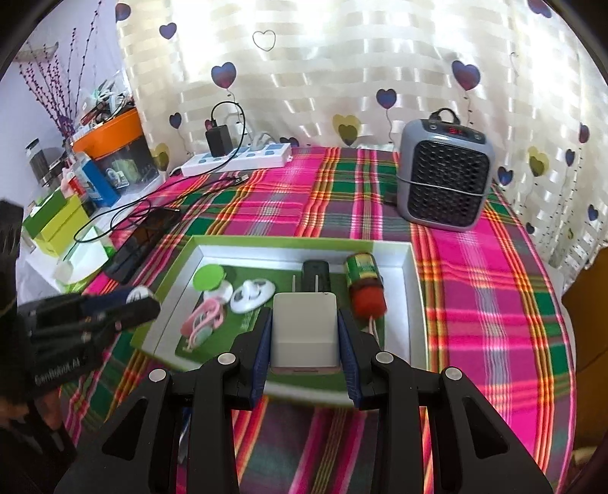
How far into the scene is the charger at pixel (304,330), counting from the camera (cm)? Roughly 10.4 cm from the viewpoint.
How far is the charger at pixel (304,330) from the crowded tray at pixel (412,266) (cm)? Just about 13.4 cm.
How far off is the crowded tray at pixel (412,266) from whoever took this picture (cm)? Depth: 19.3 cm.
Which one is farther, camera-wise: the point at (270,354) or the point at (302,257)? The farther one is the point at (302,257).
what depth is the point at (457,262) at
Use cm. That's 22.2 cm.
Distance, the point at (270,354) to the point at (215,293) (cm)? About 13.5 cm.
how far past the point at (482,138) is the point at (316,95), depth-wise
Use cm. About 22.6 cm further away.
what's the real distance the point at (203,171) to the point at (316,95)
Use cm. Somewhere around 29.1 cm.
